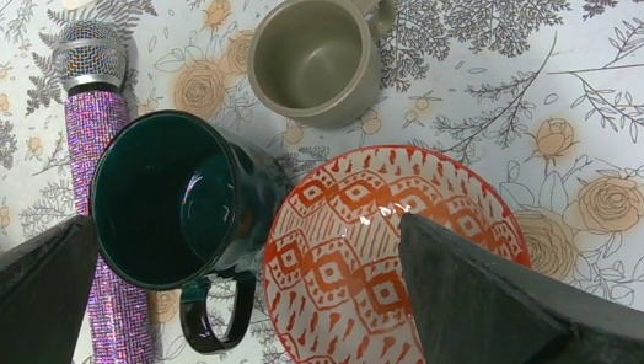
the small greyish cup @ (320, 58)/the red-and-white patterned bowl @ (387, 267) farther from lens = small greyish cup
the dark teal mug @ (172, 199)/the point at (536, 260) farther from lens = dark teal mug @ (172, 199)
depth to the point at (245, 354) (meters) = 0.319
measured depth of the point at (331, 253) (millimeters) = 269
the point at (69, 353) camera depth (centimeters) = 12.3
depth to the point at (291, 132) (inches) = 12.8
